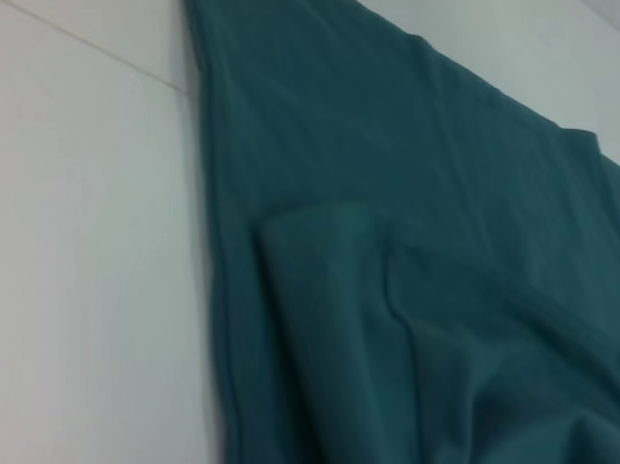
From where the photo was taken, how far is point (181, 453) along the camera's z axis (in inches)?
8.78

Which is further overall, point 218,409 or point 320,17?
point 320,17

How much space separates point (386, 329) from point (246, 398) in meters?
0.09

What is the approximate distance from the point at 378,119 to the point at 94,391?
0.26 m

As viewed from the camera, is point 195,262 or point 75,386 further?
point 195,262

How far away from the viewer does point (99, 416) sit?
213mm

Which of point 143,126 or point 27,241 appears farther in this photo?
point 143,126

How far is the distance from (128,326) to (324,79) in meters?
0.22

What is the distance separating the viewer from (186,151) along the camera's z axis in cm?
31.0

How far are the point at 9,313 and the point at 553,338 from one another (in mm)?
285

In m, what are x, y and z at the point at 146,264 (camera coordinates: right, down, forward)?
(-0.054, 0.011, 0.259)

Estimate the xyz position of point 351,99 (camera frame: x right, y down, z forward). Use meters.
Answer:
(0.022, -0.072, 0.429)

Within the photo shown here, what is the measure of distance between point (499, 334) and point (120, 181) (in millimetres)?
197

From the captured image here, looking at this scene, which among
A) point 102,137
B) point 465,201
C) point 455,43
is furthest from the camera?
point 455,43

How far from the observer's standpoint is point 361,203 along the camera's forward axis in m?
0.37

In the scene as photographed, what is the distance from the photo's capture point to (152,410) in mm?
225

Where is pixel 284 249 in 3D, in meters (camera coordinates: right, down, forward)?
(-0.010, 0.007, 0.305)

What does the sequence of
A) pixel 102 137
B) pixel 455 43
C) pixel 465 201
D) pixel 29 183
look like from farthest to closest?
pixel 455 43 > pixel 465 201 > pixel 102 137 > pixel 29 183

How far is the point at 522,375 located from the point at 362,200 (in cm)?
11.0

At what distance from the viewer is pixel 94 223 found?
0.26 m

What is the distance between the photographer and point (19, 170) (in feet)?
0.82

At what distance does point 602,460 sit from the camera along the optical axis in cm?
36.2

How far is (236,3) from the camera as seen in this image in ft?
1.33
